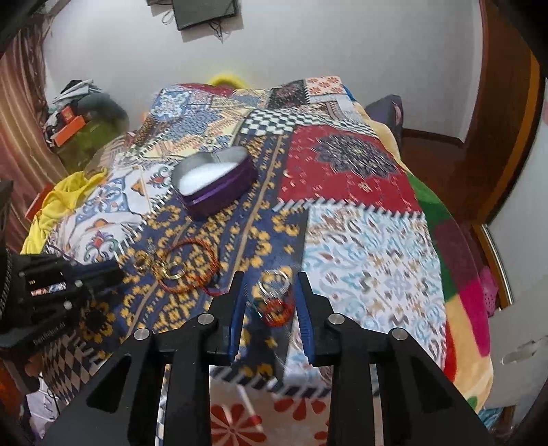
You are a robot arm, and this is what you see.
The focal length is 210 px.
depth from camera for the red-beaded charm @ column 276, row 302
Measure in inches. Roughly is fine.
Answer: 5 in
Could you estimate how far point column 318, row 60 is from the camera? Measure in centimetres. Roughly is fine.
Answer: 103 cm
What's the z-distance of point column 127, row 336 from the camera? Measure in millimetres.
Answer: 127 mm
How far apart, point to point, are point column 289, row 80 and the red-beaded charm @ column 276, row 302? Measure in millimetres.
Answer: 1463 mm
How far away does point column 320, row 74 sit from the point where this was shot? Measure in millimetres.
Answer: 1109 mm
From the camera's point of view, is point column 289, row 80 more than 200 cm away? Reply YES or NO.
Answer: NO
